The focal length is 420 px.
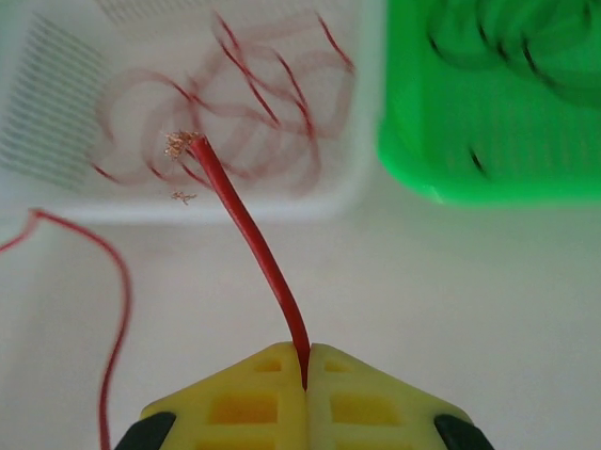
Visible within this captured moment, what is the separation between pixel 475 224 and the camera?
1.058ft

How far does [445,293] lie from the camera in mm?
317

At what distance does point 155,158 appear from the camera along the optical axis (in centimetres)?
42.9

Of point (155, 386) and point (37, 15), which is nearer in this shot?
point (155, 386)

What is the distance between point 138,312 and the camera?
0.396 meters

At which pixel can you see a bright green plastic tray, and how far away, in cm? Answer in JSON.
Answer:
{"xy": [493, 180], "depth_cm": 23.6}

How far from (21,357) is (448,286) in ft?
1.377

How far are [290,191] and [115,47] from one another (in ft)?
0.928

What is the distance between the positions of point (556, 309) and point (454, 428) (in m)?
0.280

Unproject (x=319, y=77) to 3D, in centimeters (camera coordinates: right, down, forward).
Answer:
(1.8, -13.9, 39.2)

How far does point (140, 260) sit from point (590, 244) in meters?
0.381

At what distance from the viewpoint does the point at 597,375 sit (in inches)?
10.81

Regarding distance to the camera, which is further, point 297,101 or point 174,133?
point 174,133

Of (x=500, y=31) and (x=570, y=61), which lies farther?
(x=500, y=31)

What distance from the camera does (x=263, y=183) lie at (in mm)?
380

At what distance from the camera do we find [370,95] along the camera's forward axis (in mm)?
262

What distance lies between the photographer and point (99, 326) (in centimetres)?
40.5

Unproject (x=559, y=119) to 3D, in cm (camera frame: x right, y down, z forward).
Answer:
(19.9, -8.1, 31.9)
